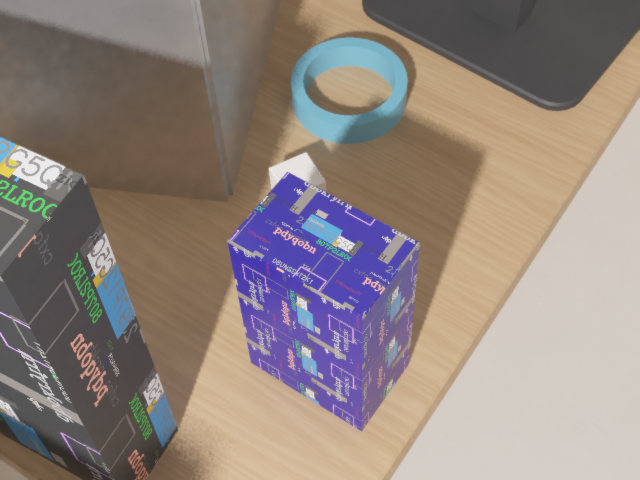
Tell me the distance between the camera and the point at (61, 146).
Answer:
78.8 centimeters, roughly.
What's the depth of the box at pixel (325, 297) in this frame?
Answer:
58.2 centimeters, roughly.
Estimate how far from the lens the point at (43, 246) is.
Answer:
It's about 46.0 centimeters away.
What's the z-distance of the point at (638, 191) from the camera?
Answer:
It's roughly 176.5 centimeters from the lens.
